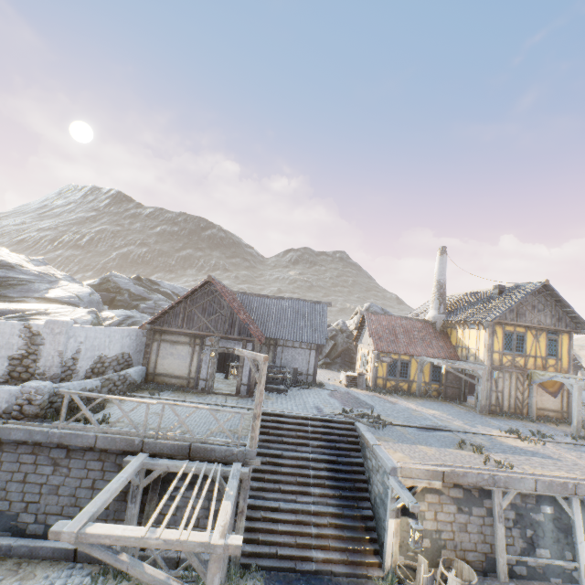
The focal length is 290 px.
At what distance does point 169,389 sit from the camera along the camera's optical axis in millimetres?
14766

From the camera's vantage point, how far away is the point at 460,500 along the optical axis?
31.7ft

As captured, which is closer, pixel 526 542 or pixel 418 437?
pixel 526 542

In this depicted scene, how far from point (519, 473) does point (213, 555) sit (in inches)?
408

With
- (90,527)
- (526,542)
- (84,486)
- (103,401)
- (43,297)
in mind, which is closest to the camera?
(90,527)

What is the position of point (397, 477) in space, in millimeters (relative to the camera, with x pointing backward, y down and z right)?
(-9383, 5938, 3357)

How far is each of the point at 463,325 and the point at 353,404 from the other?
1117 centimetres

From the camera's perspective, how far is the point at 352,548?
950 cm

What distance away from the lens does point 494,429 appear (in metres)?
15.3

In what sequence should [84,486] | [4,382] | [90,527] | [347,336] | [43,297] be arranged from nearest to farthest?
[90,527] → [84,486] → [4,382] → [43,297] → [347,336]

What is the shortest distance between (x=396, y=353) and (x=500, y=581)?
1316cm

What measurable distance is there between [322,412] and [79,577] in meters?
9.87

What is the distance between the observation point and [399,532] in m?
9.27

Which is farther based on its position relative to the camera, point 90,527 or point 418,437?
point 418,437

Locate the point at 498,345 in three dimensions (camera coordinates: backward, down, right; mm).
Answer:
(-19125, 3437, 13477)

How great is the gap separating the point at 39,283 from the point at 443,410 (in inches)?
1184

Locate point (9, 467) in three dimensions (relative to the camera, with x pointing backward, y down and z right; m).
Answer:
(-8.84, 5.29, -8.55)

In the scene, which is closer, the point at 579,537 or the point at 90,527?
the point at 90,527

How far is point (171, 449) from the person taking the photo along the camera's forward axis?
9.13 m

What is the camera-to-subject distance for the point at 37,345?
10.4 meters

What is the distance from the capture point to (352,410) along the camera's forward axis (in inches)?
597

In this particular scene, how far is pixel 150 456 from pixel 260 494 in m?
4.08

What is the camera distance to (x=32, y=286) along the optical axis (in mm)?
21719
